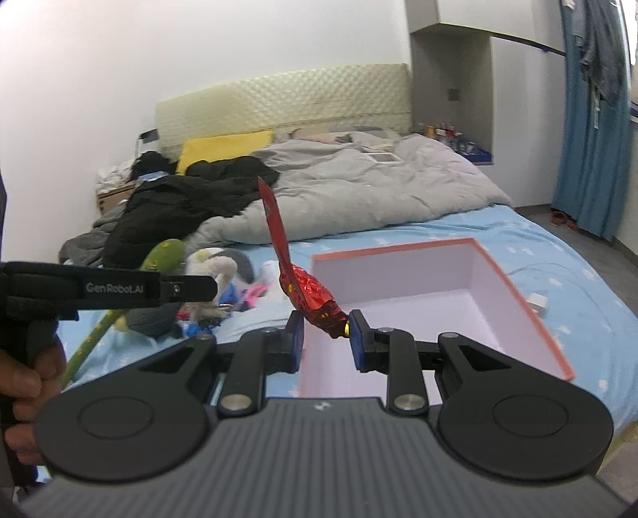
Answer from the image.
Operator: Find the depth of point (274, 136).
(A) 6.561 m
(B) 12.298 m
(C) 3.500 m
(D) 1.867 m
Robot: (D)
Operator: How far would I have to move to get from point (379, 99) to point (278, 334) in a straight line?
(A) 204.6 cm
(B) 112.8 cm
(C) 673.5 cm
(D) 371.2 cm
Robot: (A)
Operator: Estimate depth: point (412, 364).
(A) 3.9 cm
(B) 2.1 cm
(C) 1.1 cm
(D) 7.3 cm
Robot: (D)
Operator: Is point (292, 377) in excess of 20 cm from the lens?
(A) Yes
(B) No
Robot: (A)
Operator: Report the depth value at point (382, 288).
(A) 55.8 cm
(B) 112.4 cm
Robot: (A)
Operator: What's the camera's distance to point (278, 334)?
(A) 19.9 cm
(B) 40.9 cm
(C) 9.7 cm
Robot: (C)
